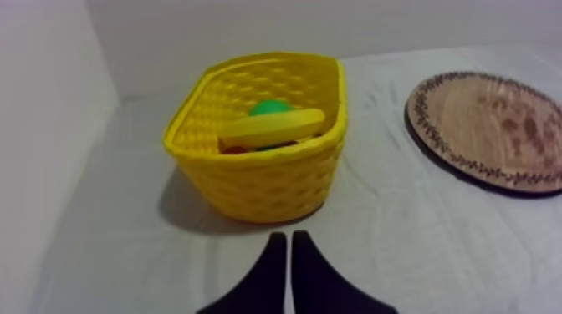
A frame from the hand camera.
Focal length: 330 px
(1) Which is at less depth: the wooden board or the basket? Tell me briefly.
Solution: For the wooden board versus the basket, closer to the camera is the basket.
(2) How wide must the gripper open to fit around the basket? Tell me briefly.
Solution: The physical width of the basket comes out to 17.3cm.
